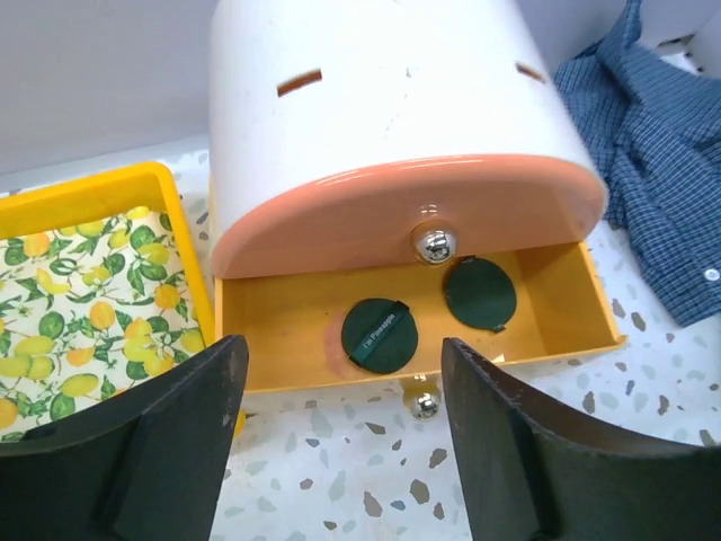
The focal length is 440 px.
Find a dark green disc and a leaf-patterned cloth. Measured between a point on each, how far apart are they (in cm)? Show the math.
Dark green disc: pixel (379, 335), depth: about 29.1 cm
Leaf-patterned cloth: pixel (98, 315), depth: about 36.0 cm
Difference across the image: about 23.0 cm
Depth difference = 36.0 - 29.1 = 6.9 cm
Straight-line distance = sqrt(difference across the image^2 + depth difference^2) = sqrt(23.0^2 + 6.9^2) = 24.0 cm
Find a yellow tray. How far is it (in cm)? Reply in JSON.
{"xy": [288, 316], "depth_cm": 30.1}
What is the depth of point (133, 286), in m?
0.367
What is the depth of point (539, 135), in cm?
19.1
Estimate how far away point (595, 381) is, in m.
0.411
